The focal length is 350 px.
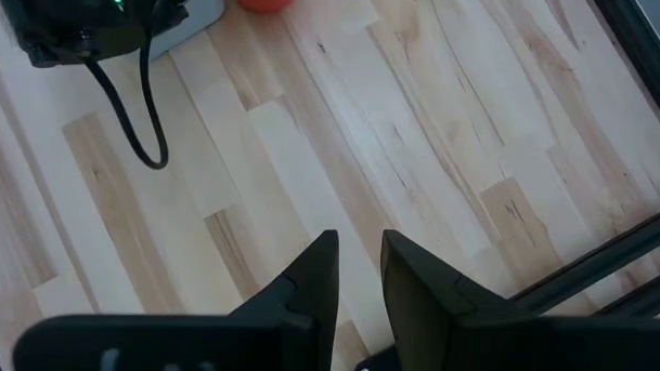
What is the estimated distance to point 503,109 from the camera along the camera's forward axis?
0.377 metres

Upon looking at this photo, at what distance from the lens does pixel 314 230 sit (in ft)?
1.169

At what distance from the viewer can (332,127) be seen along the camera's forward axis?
0.369m

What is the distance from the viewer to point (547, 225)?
365mm

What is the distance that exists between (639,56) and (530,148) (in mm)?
158

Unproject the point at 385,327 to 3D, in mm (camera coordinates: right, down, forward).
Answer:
(54, 139, 348)

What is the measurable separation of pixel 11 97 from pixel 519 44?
1.763ft

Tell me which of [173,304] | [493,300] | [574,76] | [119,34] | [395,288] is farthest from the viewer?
[574,76]

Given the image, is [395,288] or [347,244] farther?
[347,244]

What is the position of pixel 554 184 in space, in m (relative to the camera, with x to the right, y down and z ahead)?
(0.234, -0.001, 0.370)

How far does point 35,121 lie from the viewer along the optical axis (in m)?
0.357

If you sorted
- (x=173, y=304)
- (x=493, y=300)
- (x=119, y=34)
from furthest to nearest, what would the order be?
(x=173, y=304), (x=119, y=34), (x=493, y=300)

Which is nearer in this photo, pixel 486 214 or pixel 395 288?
pixel 395 288

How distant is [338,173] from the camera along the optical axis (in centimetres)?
36.4

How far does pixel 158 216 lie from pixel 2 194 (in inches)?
6.18

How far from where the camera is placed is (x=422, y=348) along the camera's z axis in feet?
0.259

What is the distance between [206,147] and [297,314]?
13.00 inches

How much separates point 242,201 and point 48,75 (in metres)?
0.242

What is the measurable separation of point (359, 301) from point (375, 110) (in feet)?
0.638

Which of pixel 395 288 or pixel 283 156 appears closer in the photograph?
pixel 395 288

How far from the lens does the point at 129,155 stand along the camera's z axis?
357 millimetres

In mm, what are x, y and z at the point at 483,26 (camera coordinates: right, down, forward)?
(168, -174, 386)

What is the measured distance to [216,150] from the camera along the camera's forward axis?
1.187 ft
